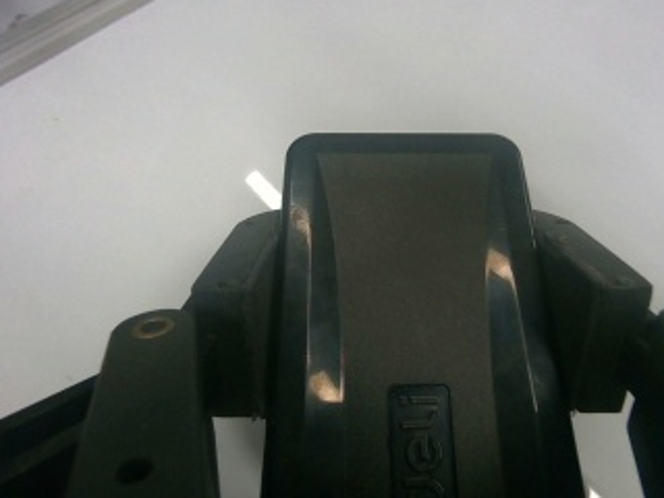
<question>Could you estimate how far the black eraser near 407,312 is from the camera (centimeters)?</question>
<answer>approx. 8.6 centimeters</answer>
<question>distance camera point 258,389
(in centimeters)</question>
<answer>approx. 8.2 centimeters</answer>
<question>How far is the black eraser near 407,312 from point 523,256 (centimeters)?</question>
<answer>approx. 2.7 centimeters</answer>
<question>Tell me the distance from the camera to point 544,330. (in centimeters)</question>
<answer>approx. 8.2 centimeters</answer>
<question>how far apart point 337,455 and point 544,330
(in centimeters)</question>
<answer>approx. 4.4 centimeters</answer>
<question>I'd like the distance from the camera to point 523,256. (in centimeters)</question>
<answer>approx. 8.9 centimeters</answer>
<question>What's the distance from my viewpoint to point 368,173 (centimeters)?</question>
<answer>approx. 10.0 centimeters</answer>
